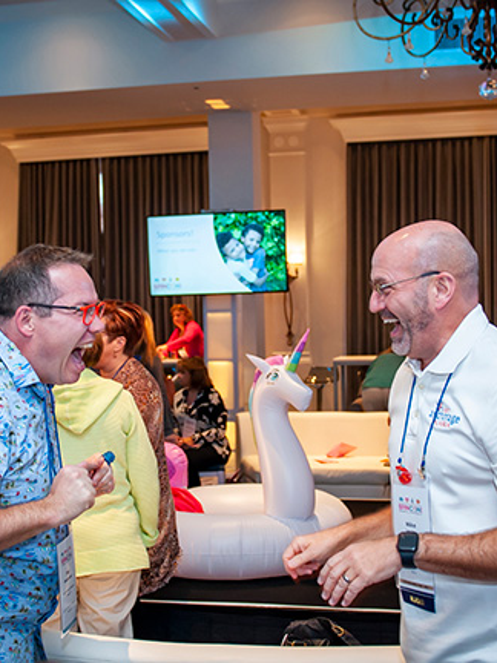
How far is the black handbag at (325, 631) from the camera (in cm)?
267.4
